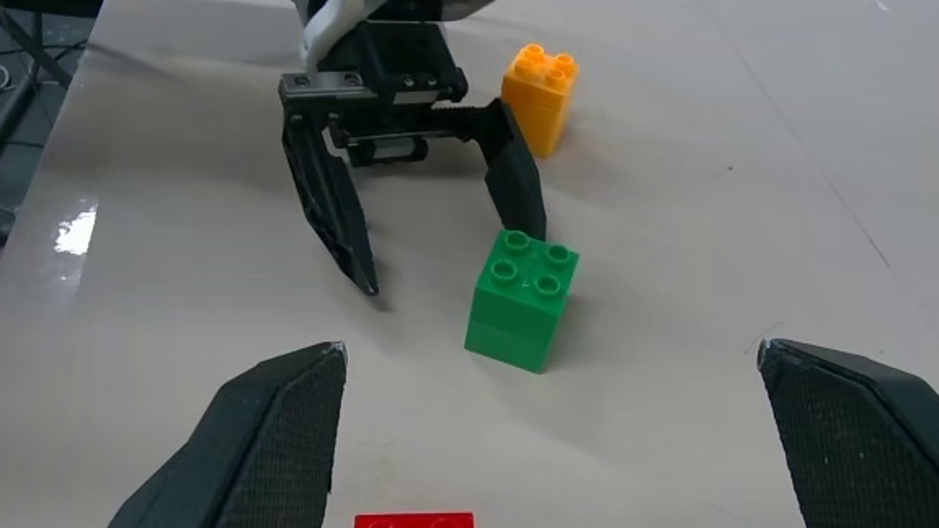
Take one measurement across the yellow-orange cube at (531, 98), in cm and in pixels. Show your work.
Physical size ≈ 3.2 cm
Opposite edges: (502, 89), (569, 111)
Size in the image = √((569 - 502)² + (111 - 89)²) = 71 px
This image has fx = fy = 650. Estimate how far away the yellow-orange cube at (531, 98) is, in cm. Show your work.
Depth = focal length · physical size / size in the image = 650 · 3.2 / 71 = 29.3 cm
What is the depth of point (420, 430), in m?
0.212
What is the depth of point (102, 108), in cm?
28.6
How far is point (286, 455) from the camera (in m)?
0.076
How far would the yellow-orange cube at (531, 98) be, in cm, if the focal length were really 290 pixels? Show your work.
Depth = focal length · physical size / size in the image = 290 · 3.2 / 71 = 13.1 cm
